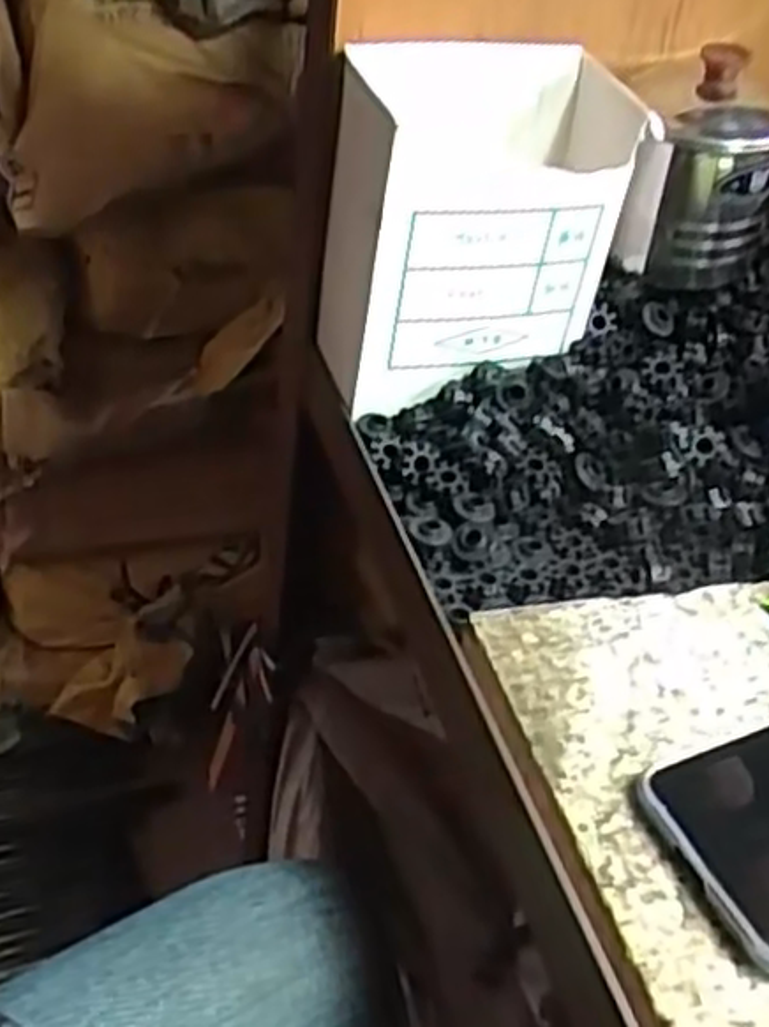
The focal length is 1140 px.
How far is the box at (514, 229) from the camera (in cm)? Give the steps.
Edge pixels: (390, 42), (390, 415)
Physical size: about 17.3 cm
Apparent size = 415 - 42 = 373 px
Depth = focal length * physical size / apparent size = 1140 * 17.3 / 373 = 52.9 cm
